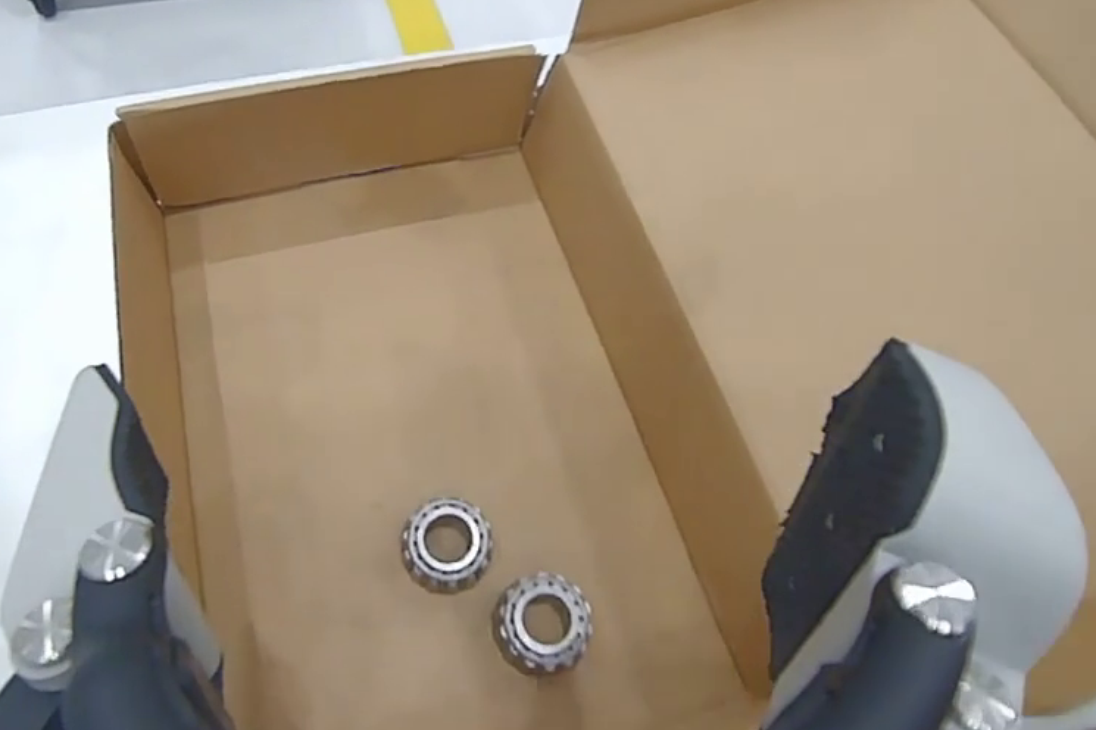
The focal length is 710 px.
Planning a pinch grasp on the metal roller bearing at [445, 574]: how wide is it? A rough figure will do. 4 centimetres
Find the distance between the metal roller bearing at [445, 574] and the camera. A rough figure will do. 28 centimetres
